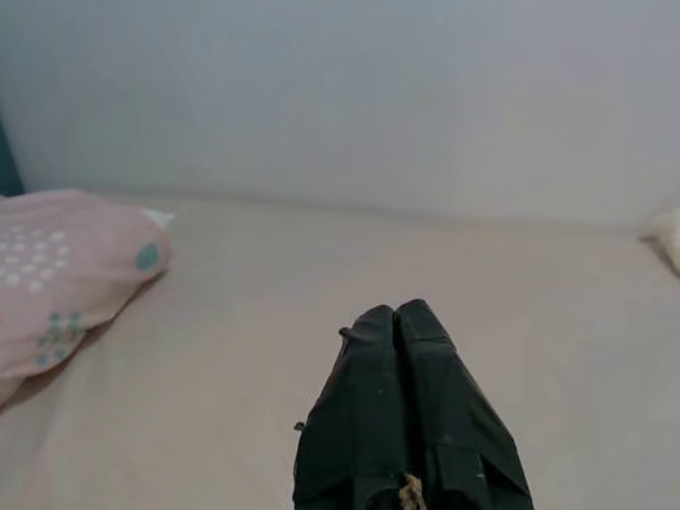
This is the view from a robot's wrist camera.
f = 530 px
proximity winner the point at <78, 226> vs the point at <187, 65> = The point at <78, 226>.
d_depth(the point at <36, 293>, the point at <256, 500>) = 4.6 inches.
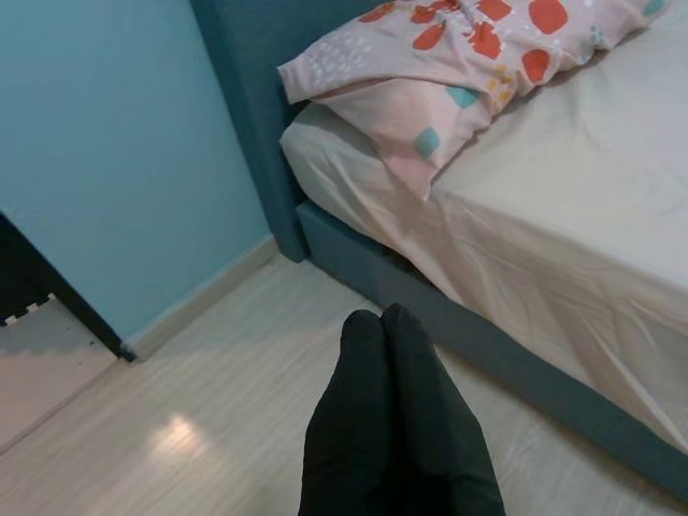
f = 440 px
proximity winner the point at <149, 240> vs the point at <475, 98> = The point at <475, 98>.
d_depth(the point at <634, 188>, the point at <672, 318>) = 2.9 inches.
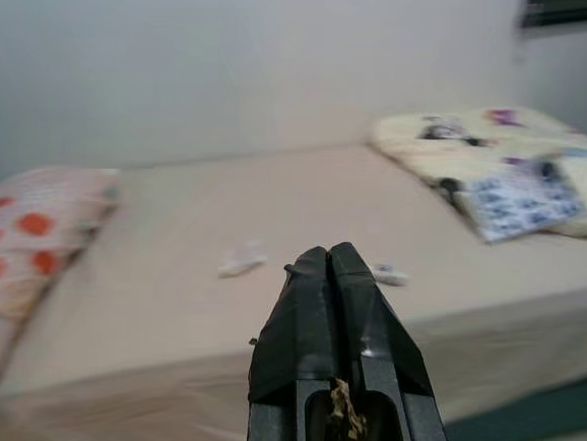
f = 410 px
proximity winner the point at <35, 322> vs the point at <439, 180> = The point at <35, 322>.
d_depth(the point at <404, 146>, the point at <3, 268>) = 20.5 inches.
